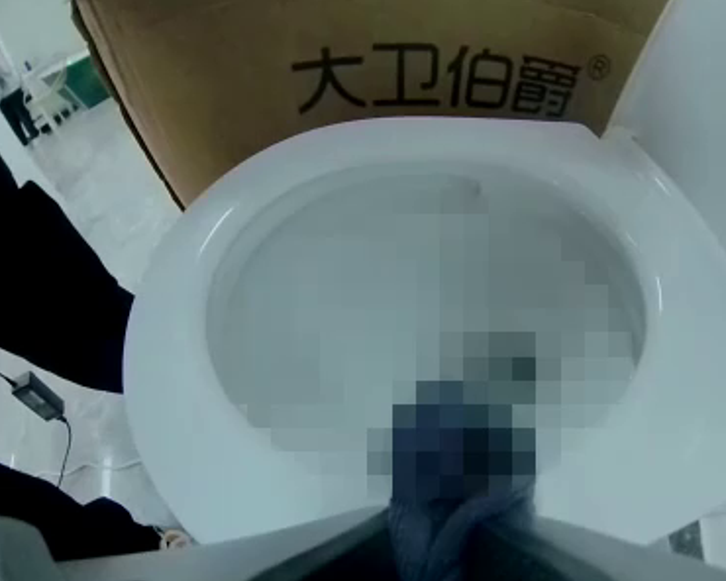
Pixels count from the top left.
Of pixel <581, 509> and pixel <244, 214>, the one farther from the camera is pixel <244, 214>.
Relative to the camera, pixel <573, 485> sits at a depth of 12 cm.
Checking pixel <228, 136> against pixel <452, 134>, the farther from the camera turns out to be pixel <228, 136>.
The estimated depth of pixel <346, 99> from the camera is 37 cm.
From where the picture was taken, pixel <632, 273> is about 18 cm away.
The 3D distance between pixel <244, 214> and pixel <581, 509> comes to 32 cm.
